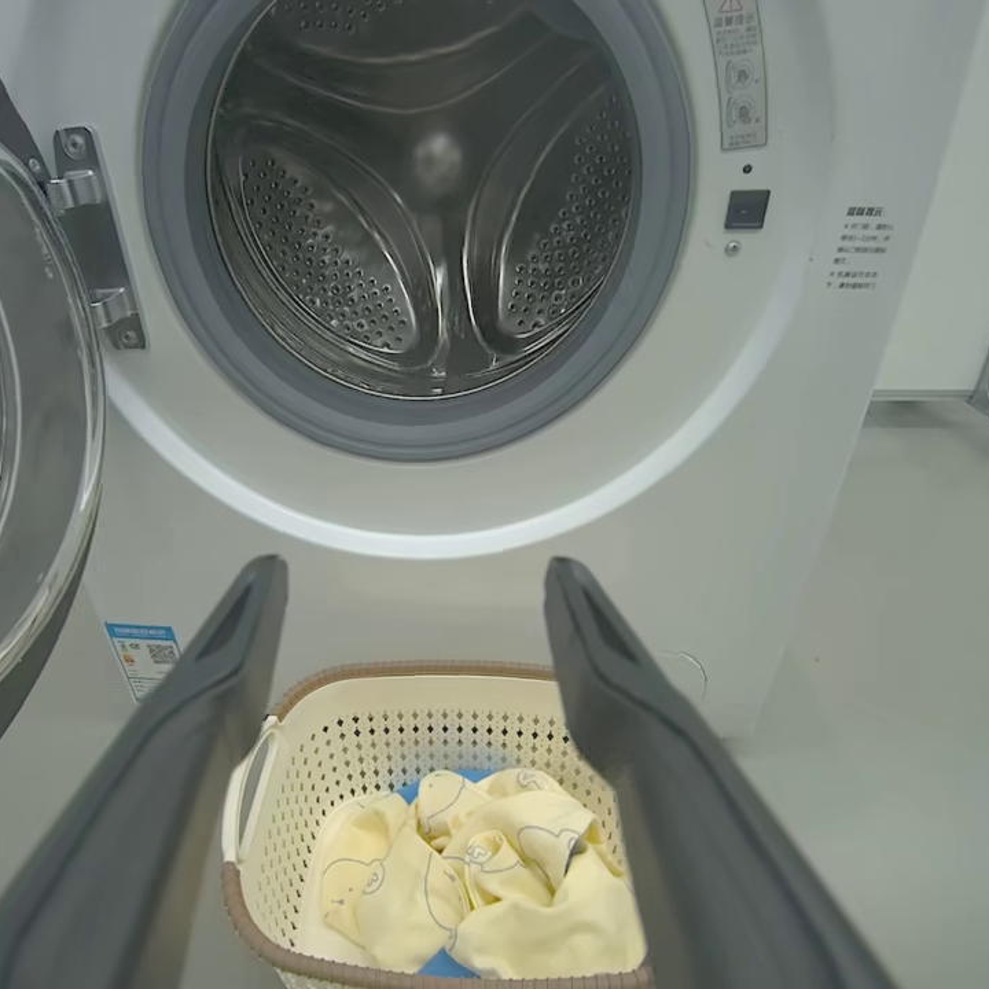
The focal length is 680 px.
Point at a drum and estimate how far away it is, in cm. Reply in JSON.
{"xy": [427, 206], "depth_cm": 70.2}
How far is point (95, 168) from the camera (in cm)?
40.8
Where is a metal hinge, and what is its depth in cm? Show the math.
Location: (92, 234)
Endpoints: (60, 130), (114, 346)
Span in pixels = √((114 − 60)² + (346 − 130)²) = 223 px
Real span ≈ 13.6 cm
Depth = focal length × real span ÷ span in pixels = 680 × 13.6 ÷ 223 = 41.5 cm
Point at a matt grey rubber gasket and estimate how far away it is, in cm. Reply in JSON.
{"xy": [176, 234], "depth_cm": 43.0}
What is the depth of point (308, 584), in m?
0.551
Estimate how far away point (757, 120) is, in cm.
36.5
